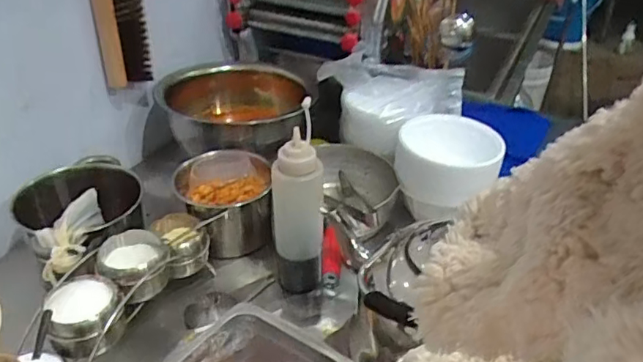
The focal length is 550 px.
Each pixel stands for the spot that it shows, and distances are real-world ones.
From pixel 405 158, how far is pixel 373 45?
279 millimetres

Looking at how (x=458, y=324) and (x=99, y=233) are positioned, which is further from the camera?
(x=99, y=233)

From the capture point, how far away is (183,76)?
1.102 meters

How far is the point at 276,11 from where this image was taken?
1.248 meters

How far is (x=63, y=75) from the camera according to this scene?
95.0 centimetres

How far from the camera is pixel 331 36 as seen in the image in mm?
1211

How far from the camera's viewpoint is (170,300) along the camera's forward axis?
77.2cm

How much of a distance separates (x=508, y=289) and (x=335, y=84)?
2.737 feet

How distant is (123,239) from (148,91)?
1.411 feet

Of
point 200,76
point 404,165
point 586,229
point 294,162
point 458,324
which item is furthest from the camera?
point 200,76

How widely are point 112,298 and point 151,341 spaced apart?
0.473 feet

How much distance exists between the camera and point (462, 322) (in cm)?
24.1

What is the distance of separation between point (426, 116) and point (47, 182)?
0.618m

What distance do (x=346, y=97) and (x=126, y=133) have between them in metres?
0.479

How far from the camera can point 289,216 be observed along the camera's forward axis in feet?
2.371

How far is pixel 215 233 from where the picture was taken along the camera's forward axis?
850 millimetres

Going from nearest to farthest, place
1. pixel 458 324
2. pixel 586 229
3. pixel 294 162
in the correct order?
pixel 586 229, pixel 458 324, pixel 294 162

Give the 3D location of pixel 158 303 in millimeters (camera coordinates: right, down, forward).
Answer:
(-226, 170, 763)

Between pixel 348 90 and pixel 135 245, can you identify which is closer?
pixel 135 245

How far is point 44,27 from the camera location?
0.804 meters

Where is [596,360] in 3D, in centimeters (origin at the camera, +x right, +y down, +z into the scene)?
(6.1, 4.0, 12.3)

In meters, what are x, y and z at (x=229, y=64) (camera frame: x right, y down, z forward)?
(-0.197, -0.250, 1.177)
